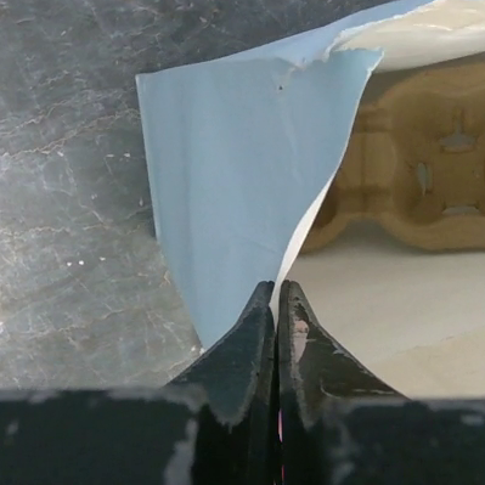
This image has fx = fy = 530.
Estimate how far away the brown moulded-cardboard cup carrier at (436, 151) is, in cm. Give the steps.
True size ≈ 9.9 cm
Opposite edges: (435, 66), (438, 250)
Size in pixels = √((438 − 435)² + (250 − 66)²) = 184 px
Distance from the camera = focal length × true size / size in pixels = 530 × 9.9 / 184 = 28.5 cm
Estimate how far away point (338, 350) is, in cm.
9.5
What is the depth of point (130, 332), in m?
0.371
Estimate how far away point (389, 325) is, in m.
0.221
